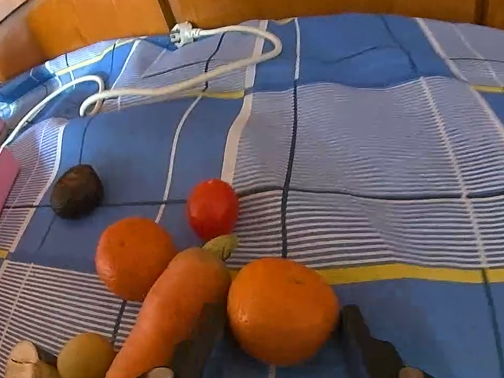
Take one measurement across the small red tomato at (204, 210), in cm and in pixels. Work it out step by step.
Physical span: about 2.6 cm
Opposite edges: (187, 217), (238, 199)
Apparent span = sqrt((238 - 187)^2 + (217 - 199)^2) = 54 px
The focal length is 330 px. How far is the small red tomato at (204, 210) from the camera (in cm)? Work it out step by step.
Distance = focal length * physical span / apparent span = 330 * 2.6 / 54 = 15.9 cm
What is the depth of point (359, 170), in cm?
17.3
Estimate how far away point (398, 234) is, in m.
0.146
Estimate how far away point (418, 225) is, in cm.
14.7
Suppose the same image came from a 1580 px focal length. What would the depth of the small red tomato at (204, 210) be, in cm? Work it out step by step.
Distance = focal length * physical span / apparent span = 1580 * 2.6 / 54 = 76.1 cm
